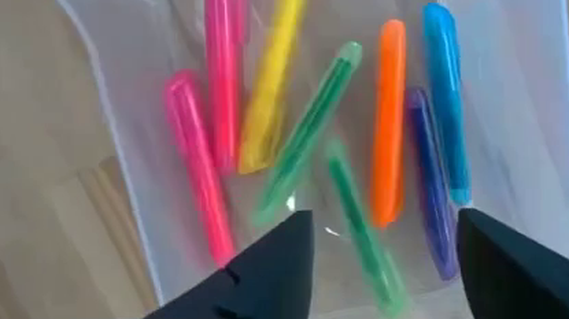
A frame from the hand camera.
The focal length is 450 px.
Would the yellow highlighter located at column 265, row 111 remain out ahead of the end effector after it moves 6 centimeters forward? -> yes
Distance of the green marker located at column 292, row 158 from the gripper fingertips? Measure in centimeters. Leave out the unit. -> 9.7
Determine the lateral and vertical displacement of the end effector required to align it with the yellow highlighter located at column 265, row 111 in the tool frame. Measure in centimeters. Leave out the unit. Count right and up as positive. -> -4.6, 0.5
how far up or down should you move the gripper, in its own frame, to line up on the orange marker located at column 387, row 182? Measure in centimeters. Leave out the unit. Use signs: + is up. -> -2.7
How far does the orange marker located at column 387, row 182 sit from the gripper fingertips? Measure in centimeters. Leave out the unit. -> 9.0
